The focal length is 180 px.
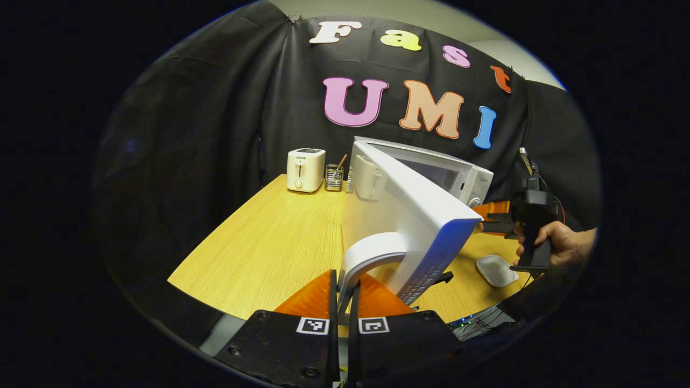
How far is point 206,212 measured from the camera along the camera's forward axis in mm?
549

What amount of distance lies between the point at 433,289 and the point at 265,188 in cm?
63.3

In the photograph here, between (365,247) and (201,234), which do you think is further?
(201,234)

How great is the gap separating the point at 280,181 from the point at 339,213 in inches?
13.62

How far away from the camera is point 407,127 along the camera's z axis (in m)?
0.724

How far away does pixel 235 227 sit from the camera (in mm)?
350

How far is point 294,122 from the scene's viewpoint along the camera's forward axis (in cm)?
72.5

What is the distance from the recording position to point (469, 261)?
0.337 meters

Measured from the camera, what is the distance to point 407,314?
67 millimetres

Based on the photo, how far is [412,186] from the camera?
4.41 inches

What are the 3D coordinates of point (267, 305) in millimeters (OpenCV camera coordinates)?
(-117, 182, 191)

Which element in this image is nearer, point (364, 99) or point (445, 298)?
point (445, 298)

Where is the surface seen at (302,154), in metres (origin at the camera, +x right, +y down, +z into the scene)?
(-0.147, -0.171, 0.562)

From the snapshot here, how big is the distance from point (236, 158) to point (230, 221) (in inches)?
17.08

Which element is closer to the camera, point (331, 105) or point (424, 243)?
point (424, 243)

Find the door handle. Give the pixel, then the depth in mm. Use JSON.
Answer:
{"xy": [371, 256], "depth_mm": 100}

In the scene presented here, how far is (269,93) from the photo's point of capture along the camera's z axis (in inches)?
24.78

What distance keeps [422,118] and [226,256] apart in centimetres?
93.7
